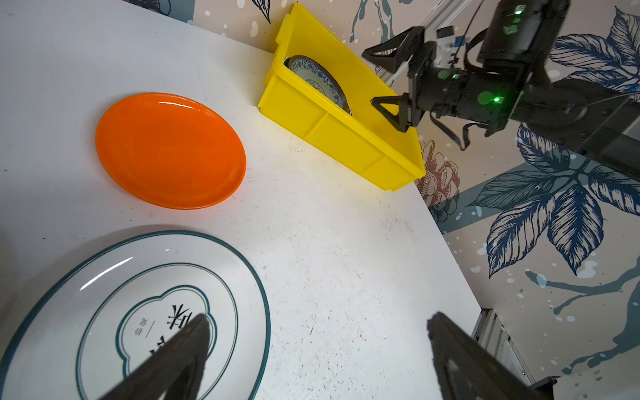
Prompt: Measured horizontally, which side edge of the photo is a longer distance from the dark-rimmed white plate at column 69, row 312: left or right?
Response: Right.

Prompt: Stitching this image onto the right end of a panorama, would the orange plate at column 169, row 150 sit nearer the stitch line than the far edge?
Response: Yes.

